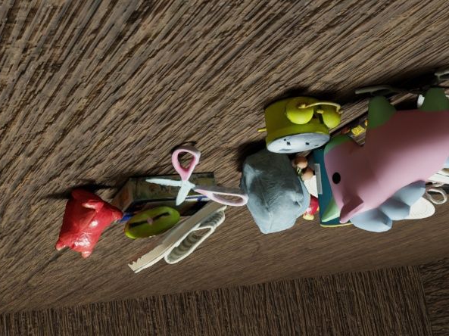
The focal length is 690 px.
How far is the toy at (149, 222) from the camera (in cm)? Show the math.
Edges: (124, 231), (180, 214)
Real span across the view ≈ 9.6 cm
Span in pixels = sqrt((180 - 124)^2 + (231 - 214)^2) = 59 px
Depth = focal length * real span / span in pixels = 690 * 9.6 / 59 = 112.3 cm
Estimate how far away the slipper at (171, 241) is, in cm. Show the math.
Edges: (137, 272), (226, 206)
Real span across the view ≈ 18.7 cm
Span in pixels = sqrt((226 - 137)^2 + (272 - 206)^2) = 111 px
Depth = focal length * real span / span in pixels = 690 * 18.7 / 111 = 116.2 cm
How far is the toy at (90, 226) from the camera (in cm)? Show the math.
Edges: (85, 189), (58, 249)
Real span across the view ≈ 10.4 cm
Span in pixels = sqrt((85 - 58)^2 + (249 - 189)^2) = 66 px
Depth = focal length * real span / span in pixels = 690 * 10.4 / 66 = 108.7 cm
